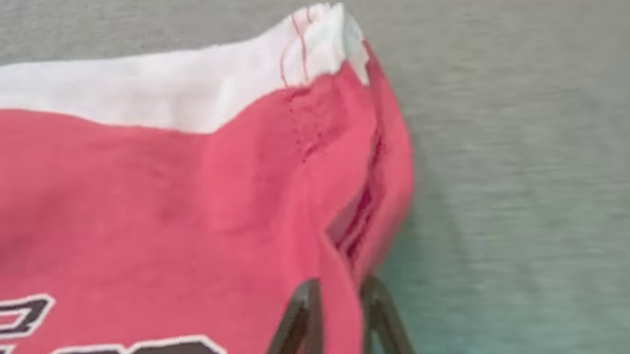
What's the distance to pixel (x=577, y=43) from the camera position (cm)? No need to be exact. 18
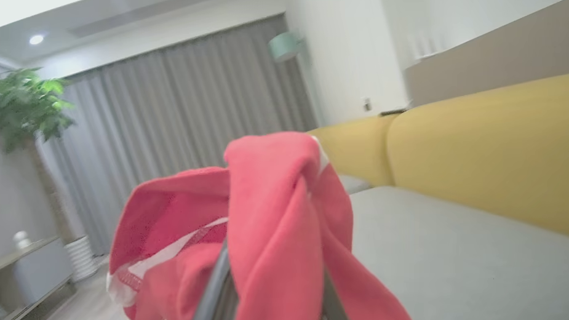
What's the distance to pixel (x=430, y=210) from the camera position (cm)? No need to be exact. 104
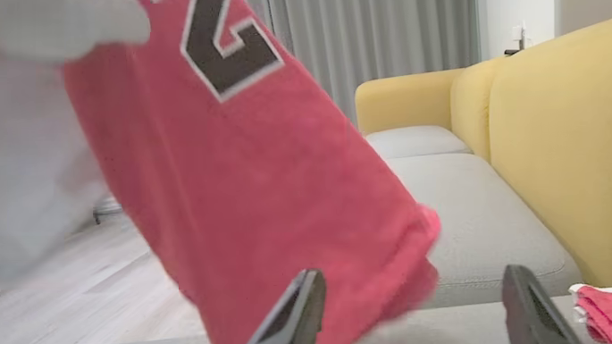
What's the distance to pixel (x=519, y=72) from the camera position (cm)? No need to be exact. 112
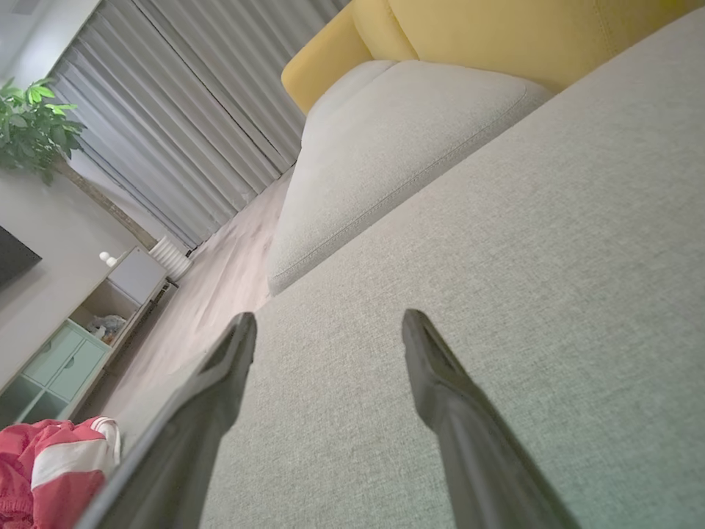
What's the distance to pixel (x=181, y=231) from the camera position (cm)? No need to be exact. 389
